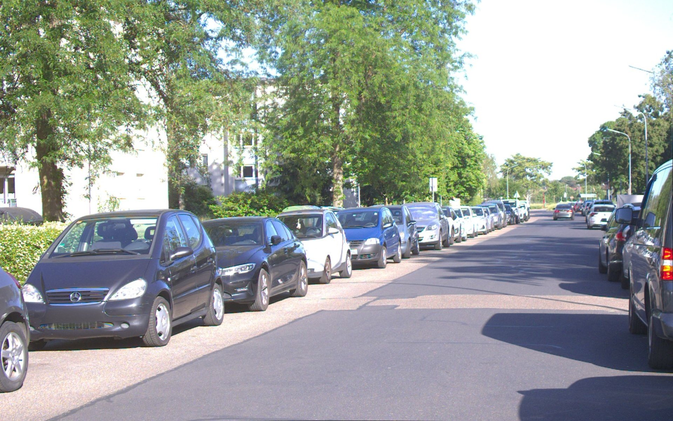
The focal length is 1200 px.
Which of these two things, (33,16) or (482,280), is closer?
(482,280)

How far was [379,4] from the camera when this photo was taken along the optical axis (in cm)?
6941

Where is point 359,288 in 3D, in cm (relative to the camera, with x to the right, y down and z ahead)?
(47, 152, 2254)

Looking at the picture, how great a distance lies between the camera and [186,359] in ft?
40.6

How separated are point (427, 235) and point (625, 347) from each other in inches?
951

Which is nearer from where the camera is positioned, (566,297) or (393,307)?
(393,307)

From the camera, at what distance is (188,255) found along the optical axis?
14.4 meters

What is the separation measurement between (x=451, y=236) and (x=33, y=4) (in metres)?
19.4

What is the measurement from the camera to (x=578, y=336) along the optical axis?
543 inches

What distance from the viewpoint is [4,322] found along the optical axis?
9.88 m

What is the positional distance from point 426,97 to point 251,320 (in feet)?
156

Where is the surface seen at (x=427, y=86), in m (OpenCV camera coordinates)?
(5.12, -6.54, 65.95)

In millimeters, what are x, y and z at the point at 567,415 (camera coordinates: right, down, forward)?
(1696, 1514, 8744)

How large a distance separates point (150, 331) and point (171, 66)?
18.6 meters

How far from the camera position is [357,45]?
210 feet

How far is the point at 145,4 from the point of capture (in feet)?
90.4

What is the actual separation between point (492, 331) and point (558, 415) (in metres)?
5.55

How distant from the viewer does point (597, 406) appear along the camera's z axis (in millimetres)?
9067

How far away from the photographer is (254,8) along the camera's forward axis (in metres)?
32.4

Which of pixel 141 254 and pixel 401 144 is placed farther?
pixel 401 144

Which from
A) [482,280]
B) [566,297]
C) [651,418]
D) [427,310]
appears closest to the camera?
[651,418]

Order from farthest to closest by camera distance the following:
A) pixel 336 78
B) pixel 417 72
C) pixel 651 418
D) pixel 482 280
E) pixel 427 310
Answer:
pixel 336 78
pixel 417 72
pixel 482 280
pixel 427 310
pixel 651 418

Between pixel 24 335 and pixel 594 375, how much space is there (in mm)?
4992
